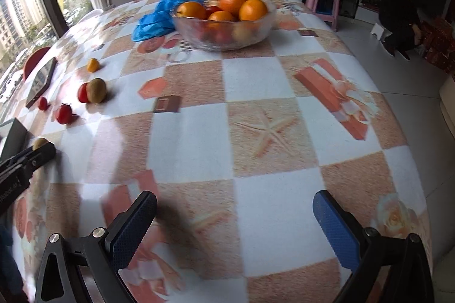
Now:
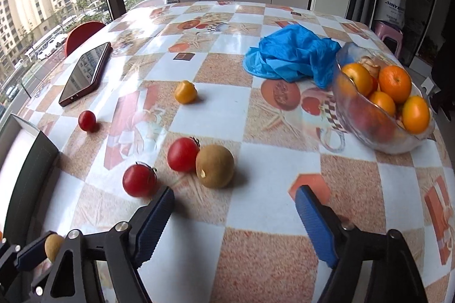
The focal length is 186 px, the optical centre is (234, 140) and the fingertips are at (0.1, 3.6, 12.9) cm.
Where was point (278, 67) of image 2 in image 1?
[148, 29]
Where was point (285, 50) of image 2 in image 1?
[152, 17]
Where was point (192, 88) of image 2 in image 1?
[95, 61]
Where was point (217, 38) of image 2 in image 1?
[122, 28]
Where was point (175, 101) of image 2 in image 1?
[89, 72]
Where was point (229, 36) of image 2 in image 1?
[131, 24]
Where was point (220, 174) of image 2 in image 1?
[95, 92]
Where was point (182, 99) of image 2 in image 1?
[90, 69]
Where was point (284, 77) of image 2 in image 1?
[155, 34]
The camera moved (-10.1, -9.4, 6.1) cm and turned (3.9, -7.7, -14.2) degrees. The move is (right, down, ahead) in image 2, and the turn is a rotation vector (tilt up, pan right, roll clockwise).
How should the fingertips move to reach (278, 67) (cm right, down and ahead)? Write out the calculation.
Match in image 1: (148, 29)
Lens distortion: too large to triangulate
Depth: about 18.1 cm
Right of the camera: about 4.6 cm
Down from the camera: about -7.6 cm
Offset = (right, down, depth) - fingertips = (4.6, -7.6, 18.1) - (0.1, 3.6, 12.9) = (4.5, -11.2, 5.2) cm
Between the fingers? no
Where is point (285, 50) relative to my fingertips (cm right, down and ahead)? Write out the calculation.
Match in image 1: (152, 17)
Lens distortion: too large to triangulate
Depth: about 17.9 cm
Right of the camera: about 5.5 cm
Down from the camera: about -9.7 cm
Offset = (right, down, depth) - fingertips = (5.5, -9.7, 17.9) - (0.1, 3.6, 12.9) = (5.4, -13.3, 5.0) cm
Between the fingers? no
